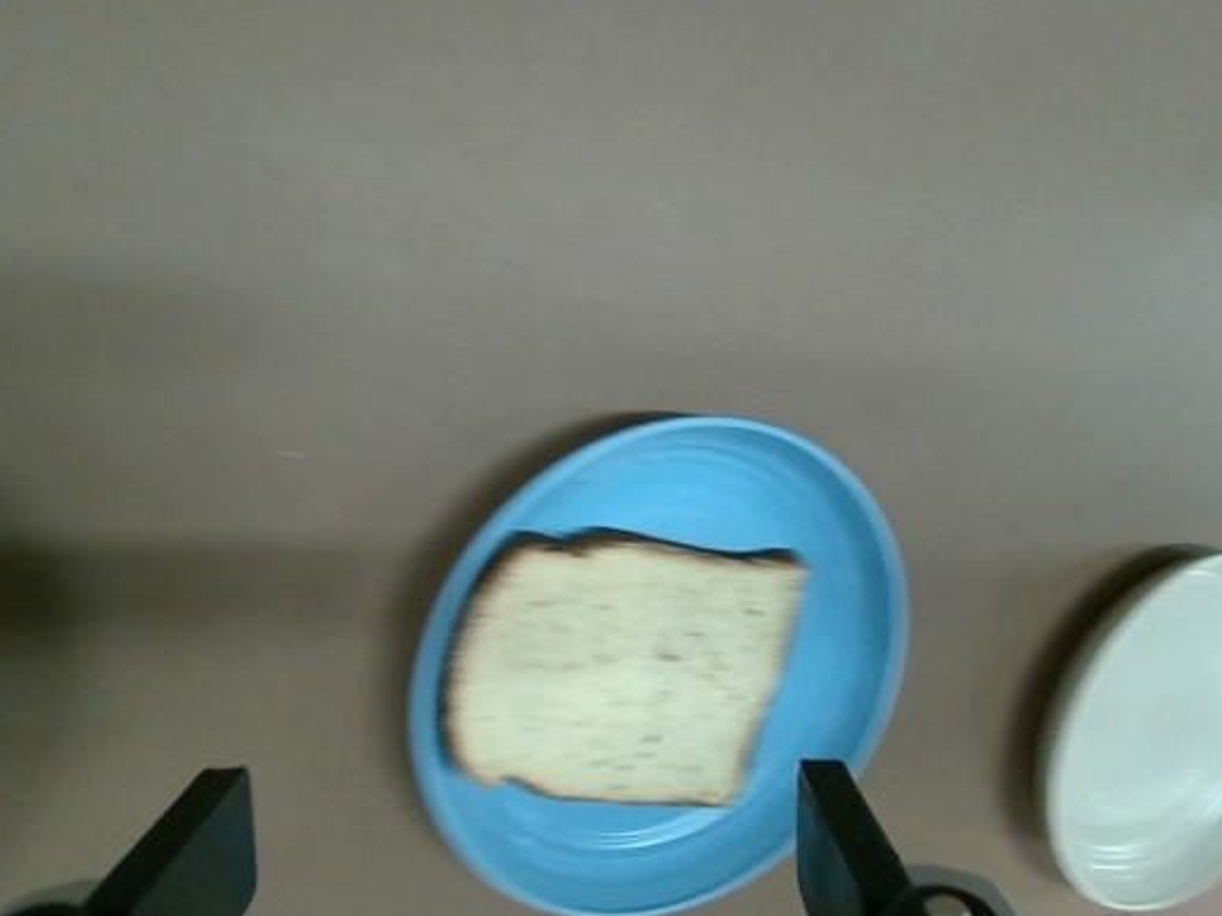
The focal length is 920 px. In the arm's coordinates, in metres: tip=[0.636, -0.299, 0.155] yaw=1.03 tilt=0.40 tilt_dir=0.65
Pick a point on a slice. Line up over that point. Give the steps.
Slice: pixel (615, 658)
Going straight down, the gripper lands at: (382, 521)
Gap right in the image ~ 0.077 m
Gap up in the image ~ -0.058 m
Image right, in the arm's axes = (cos(yaw), sin(yaw)) = (cos(1.03), sin(1.03)) = (0.515, 0.857)
Image up, in the arm's axes = (-sin(yaw), cos(yaw)) = (-0.857, 0.515)
Move = gap right * image right + gap up * image up = 0.077 * (0.515, 0.857) + (-0.058) * (-0.857, 0.515) = (0.089, 0.036) m
Target = tip + move = (0.636, -0.299) + (0.089, 0.036) = (0.725, -0.263) m
Length of the move = sqrt(0.089**2 + 0.036**2) = 0.096 m
Already lined up (within 0.02 m)? 0.096 >= 0.02, so no
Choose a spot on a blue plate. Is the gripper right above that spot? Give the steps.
Blue plate: pixel (720, 485)
Going straight down, the gripper lands at: (382, 521)
Gap right in the image ~ 0.126 m
Gap up in the image ~ -0.001 m
Image right, in the arm's axes = (cos(yaw), sin(yaw)) = (cos(1.03), sin(1.03)) = (0.515, 0.857)
Image up, in the arm's axes = (-sin(yaw), cos(yaw)) = (-0.857, 0.515)
Move = gap right * image right + gap up * image up = 0.126 * (0.515, 0.857) + (-0.001) * (-0.857, 0.515) = (0.066, 0.107) m
Target = tip + move = (0.636, -0.299) + (0.066, 0.107) = (0.702, -0.192) m
Length of the move = sqrt(0.066**2 + 0.107**2) = 0.126 m
Lined up (within 0.02 m)? 0.126 >= 0.02, so no
